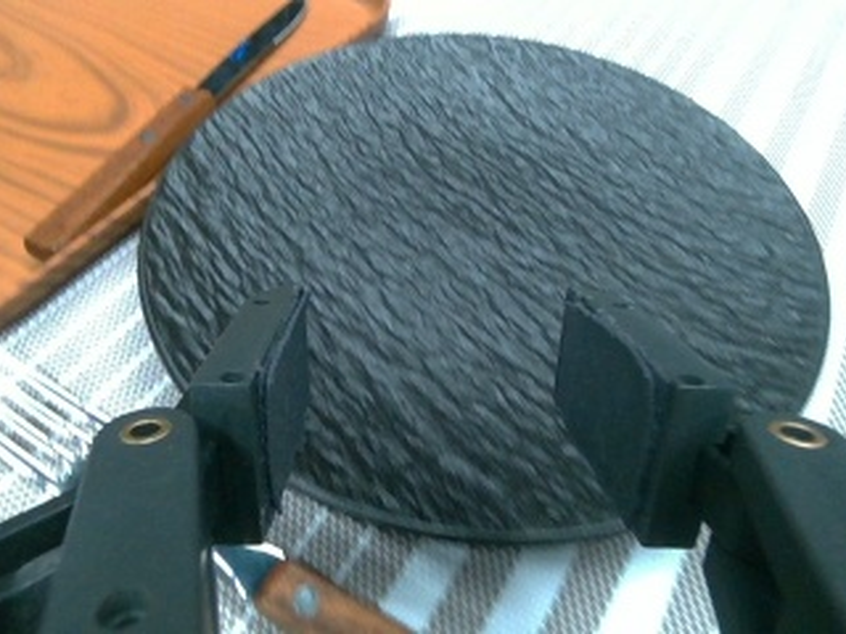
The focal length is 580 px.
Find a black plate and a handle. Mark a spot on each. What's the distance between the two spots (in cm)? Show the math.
Black plate: at (445, 178), depth ≈ 21.1 cm
Handle: at (138, 162), depth ≈ 21.3 cm
Difference across the image ≈ 11.4 cm
Depth difference = 21.3 − 21.1 = 0.2 cm
Distance = √(difference across the image² + depth difference²) = √(11.4² + 0.2²) = 11.4 cm
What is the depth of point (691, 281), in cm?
18.1
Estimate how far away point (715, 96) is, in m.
0.26
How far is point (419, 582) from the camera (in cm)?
14.2
